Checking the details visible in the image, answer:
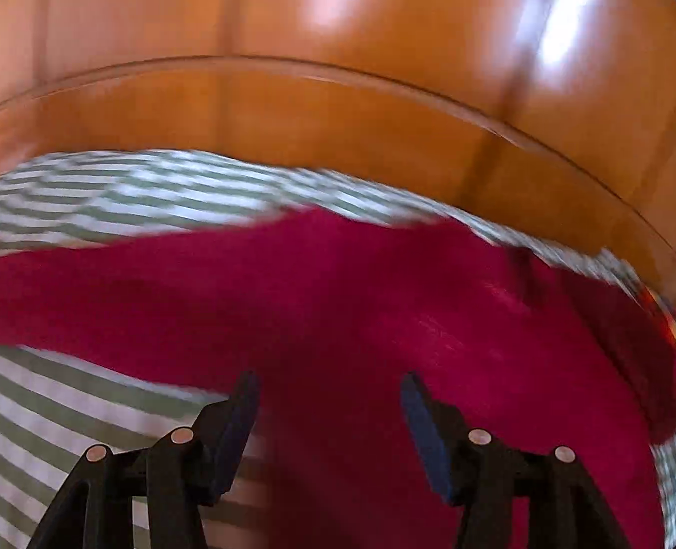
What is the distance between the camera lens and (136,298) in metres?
0.186

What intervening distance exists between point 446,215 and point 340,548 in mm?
351

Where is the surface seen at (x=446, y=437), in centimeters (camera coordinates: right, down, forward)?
(3.1, 4.6, 7.5)

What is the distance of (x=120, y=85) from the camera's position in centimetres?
31.5

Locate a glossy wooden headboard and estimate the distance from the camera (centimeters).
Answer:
(328, 92), 36.3 centimeters

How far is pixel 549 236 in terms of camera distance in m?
0.495

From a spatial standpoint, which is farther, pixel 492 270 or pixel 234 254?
pixel 492 270

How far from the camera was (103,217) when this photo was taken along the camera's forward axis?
0.810 ft

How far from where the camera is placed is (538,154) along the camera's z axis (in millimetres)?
394

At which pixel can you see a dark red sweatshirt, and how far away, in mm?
[354, 311], 211 mm

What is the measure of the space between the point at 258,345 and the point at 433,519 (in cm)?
14.7

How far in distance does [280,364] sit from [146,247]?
160 millimetres

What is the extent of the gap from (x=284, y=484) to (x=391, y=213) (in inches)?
11.27

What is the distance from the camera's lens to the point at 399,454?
14.8cm

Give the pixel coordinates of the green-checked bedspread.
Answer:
(28, 417)

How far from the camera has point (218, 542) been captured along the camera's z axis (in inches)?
3.90

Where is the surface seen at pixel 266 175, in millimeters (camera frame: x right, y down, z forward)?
(-83, -120, 347)

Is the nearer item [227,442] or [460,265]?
[227,442]

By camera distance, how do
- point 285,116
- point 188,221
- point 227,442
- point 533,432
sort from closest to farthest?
point 227,442 < point 533,432 < point 188,221 < point 285,116

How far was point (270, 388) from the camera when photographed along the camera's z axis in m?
0.161
